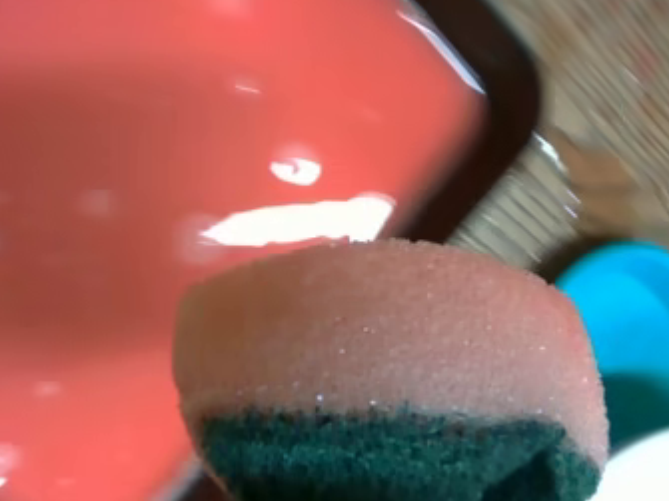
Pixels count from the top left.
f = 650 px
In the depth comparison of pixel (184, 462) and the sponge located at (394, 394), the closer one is the sponge located at (394, 394).
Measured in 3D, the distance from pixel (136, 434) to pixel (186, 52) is fourteen centimetres.
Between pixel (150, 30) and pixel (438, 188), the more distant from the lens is pixel (438, 188).
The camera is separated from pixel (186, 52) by twenty-three centimetres.
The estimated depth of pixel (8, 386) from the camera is twenty-three centimetres.
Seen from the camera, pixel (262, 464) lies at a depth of seven centimetres.
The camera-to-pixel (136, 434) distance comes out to twenty-five centimetres.
